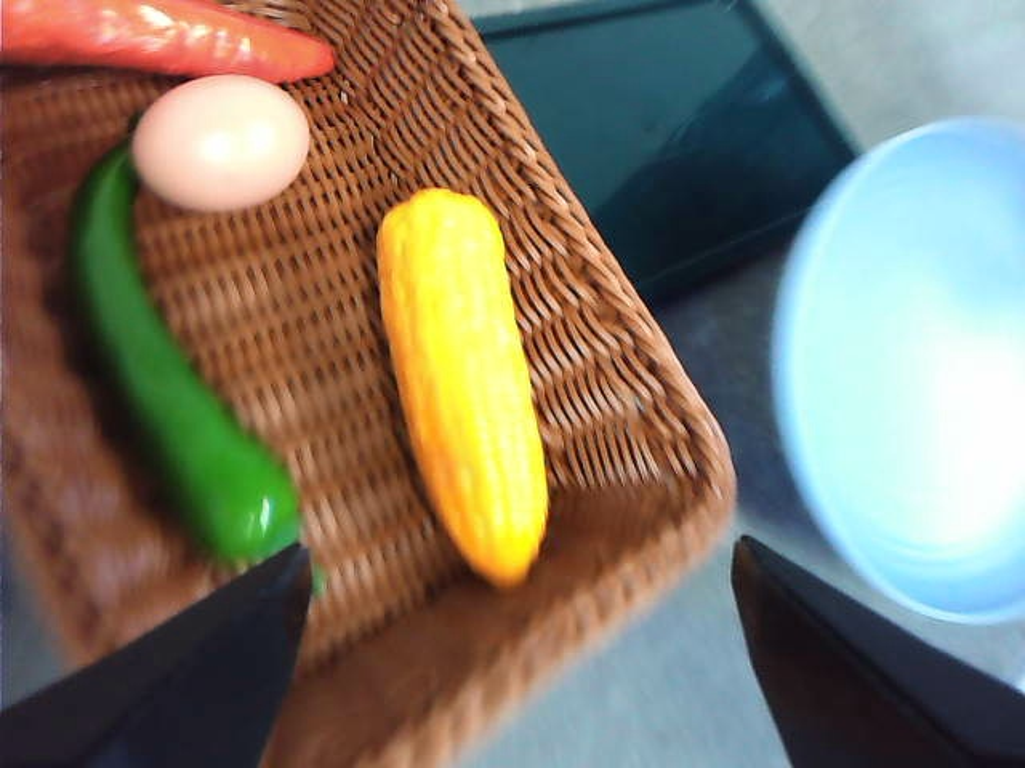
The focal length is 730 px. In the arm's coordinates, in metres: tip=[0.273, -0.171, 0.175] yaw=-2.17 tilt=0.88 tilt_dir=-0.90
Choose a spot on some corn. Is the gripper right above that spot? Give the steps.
Corn: at (460, 404)
Where the gripper would land: (398, 646)
Error right in the picture ≈ 0.010 m
Error up in the picture ≈ 0.072 m
Picture right, in the arm's axes = (cos(yaw), sin(yaw)) = (cos(-2.17), sin(-2.17)) = (-0.564, -0.826)
Picture up, in the arm's axes = (-sin(yaw), cos(yaw)) = (0.826, -0.564)
Move = error right × picture right + error up × picture up = 0.010 × (-0.564, -0.826) + 0.072 × (0.826, -0.564) = (0.054, -0.049) m
New position = tip + move = (0.273, -0.171) + (0.054, -0.049) = (0.327, -0.220) m
Length of the move = √(0.054² + (-0.049)²) = 0.073 m
Lined up (within 0.02 m)? 0.073 ≥ 0.02, so no
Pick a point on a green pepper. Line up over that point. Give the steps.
Green pepper: at (168, 400)
Where the gripper would land: (398, 646)
Error right in the picture ≈ -0.075 m
Error up in the picture ≈ 0.064 m
Picture right, in the arm's axes = (cos(yaw), sin(yaw)) = (cos(-2.17), sin(-2.17)) = (-0.564, -0.826)
Picture up, in the arm's axes = (-sin(yaw), cos(yaw)) = (0.826, -0.564)
Move = error right × picture right + error up × picture up = -0.075 × (-0.564, -0.826) + 0.064 × (0.826, -0.564) = (0.095, 0.026) m
New position = tip + move = (0.273, -0.171) + (0.095, 0.026) = (0.368, -0.145) m
Length of the move = √(0.095² + 0.026²) = 0.098 m
Already lined up (within 0.02 m)? 0.098 ≥ 0.02, so no
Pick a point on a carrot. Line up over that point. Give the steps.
Carrot: at (162, 37)
Where the gripper would land: (398, 646)
Error right in the picture ≈ -0.103 m
Error up in the picture ≈ 0.193 m
Picture right, in the arm's axes = (cos(yaw), sin(yaw)) = (cos(-2.17), sin(-2.17)) = (-0.564, -0.826)
Picture up, in the arm's axes = (-sin(yaw), cos(yaw)) = (0.826, -0.564)
Move = error right × picture right + error up × picture up = -0.103 × (-0.564, -0.826) + 0.193 × (0.826, -0.564) = (0.218, -0.024) m
New position = tip + move = (0.273, -0.171) + (0.218, -0.024) = (0.491, -0.195) m
Length of the move = √(0.218² + (-0.024)²) = 0.219 m
Already lined up (within 0.02 m)? 0.219 ≥ 0.02, so no
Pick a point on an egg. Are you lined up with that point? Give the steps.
Egg: at (223, 143)
Where the gripper would land: (398, 646)
Error right in the picture ≈ -0.077 m
Error up in the picture ≈ 0.157 m
Picture right, in the arm's axes = (cos(yaw), sin(yaw)) = (cos(-2.17), sin(-2.17)) = (-0.564, -0.826)
Picture up, in the arm's axes = (-sin(yaw), cos(yaw)) = (0.826, -0.564)
Move = error right × picture right + error up × picture up = -0.077 × (-0.564, -0.826) + 0.157 × (0.826, -0.564) = (0.173, -0.025) m
New position = tip + move = (0.273, -0.171) + (0.173, -0.025) = (0.446, -0.196) m
Length of the move = √(0.173² + (-0.025)²) = 0.175 m
Lined up (within 0.02 m)? 0.175 ≥ 0.02, so no
